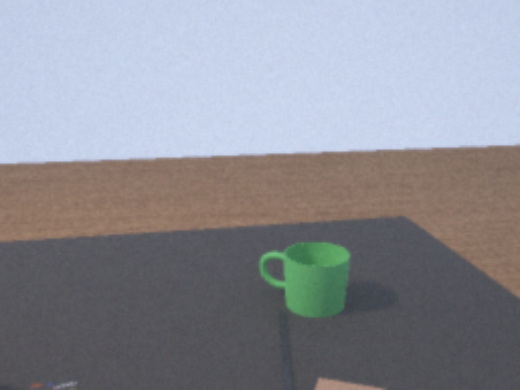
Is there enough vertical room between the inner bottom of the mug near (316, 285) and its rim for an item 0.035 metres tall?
Yep
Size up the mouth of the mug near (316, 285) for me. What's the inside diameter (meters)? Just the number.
0.086
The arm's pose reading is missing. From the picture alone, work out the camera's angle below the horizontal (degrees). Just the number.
16
